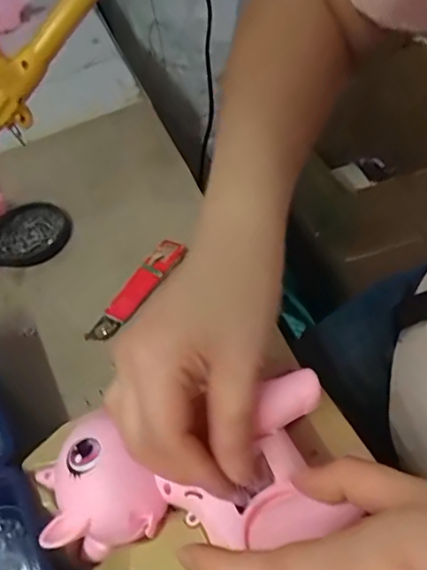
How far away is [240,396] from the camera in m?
0.217

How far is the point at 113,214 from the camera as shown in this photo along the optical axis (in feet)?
1.633

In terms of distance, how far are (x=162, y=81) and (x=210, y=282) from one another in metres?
0.723

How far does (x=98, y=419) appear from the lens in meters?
0.264

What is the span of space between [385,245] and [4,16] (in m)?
0.598

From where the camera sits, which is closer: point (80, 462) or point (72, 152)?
point (80, 462)

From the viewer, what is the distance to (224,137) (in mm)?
319

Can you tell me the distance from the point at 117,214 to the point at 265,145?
22.5cm

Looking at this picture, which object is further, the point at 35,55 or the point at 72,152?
the point at 72,152

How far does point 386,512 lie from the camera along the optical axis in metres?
0.175

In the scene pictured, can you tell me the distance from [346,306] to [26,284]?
289mm

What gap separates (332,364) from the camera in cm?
45.6

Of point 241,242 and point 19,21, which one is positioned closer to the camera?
point 241,242

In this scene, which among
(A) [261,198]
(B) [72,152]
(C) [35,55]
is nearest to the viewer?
(A) [261,198]

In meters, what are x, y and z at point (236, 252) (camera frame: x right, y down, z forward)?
(0.011, -0.012, 0.241)

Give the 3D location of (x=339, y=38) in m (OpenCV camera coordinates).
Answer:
(0.074, -0.137, 0.342)

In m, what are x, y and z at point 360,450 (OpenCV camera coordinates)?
(0.084, 0.095, 0.281)

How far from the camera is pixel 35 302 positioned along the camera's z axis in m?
0.439

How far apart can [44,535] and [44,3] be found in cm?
73.0

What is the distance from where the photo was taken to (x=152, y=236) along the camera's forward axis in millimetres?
478

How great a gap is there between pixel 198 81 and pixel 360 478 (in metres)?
0.743

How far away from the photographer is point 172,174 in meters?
0.518

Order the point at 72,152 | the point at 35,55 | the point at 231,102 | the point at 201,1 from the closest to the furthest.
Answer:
the point at 231,102 → the point at 35,55 → the point at 72,152 → the point at 201,1
